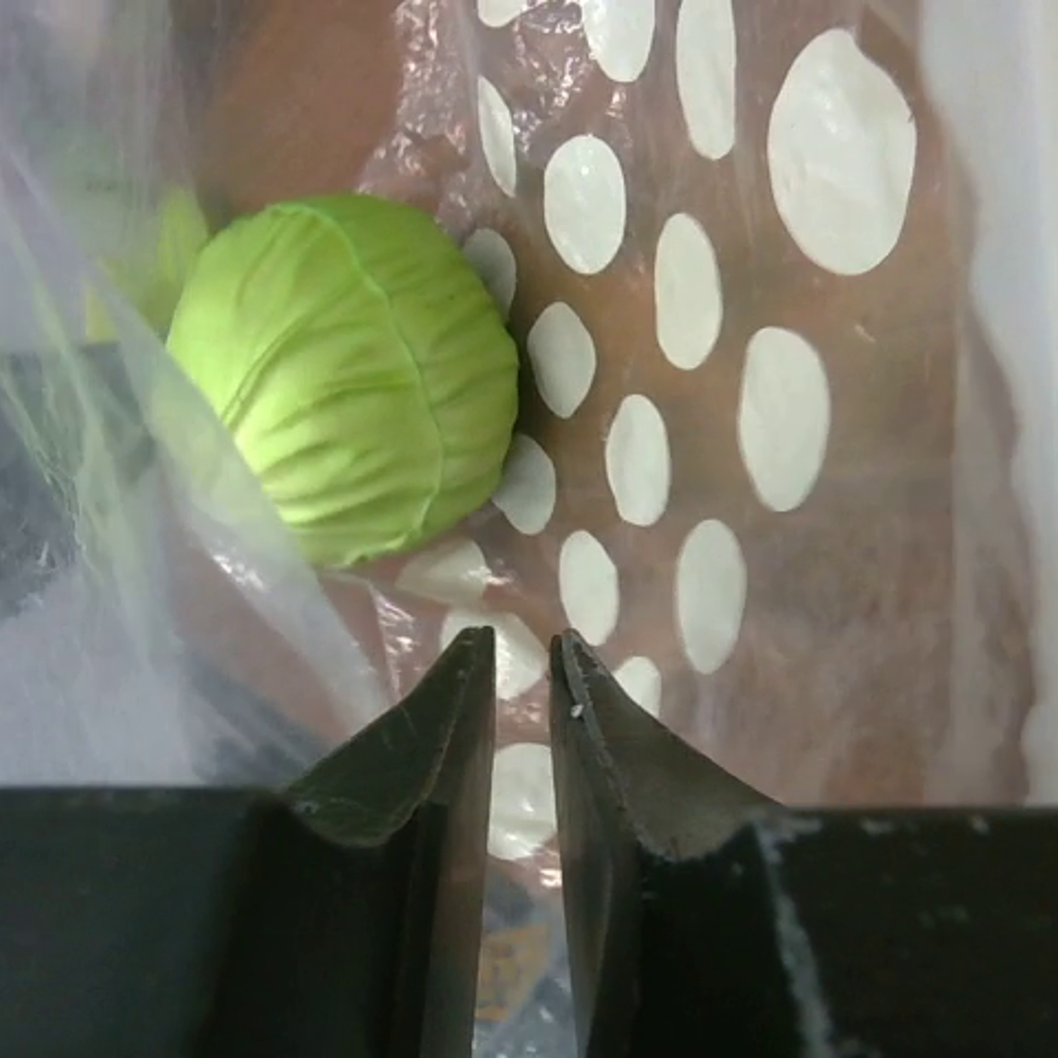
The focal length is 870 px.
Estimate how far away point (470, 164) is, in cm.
25.1
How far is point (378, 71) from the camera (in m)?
0.292
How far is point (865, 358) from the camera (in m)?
0.154
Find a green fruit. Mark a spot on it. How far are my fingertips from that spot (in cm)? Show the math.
Where the fingertips would meet: pixel (518, 647), depth ≈ 14.9 cm
Green fruit: pixel (340, 336), depth ≈ 20.3 cm
Ahead = object depth − fingertip depth = 20.3 − 14.9 = 5.4 cm
Right of the fingertips ≈ -4.2 cm
Down from the fingertips ≈ -6.6 cm
Distance = √(ahead² + right² + down²) = √(5.4² + (-4.2)² + (-6.6)²) = 9.5 cm
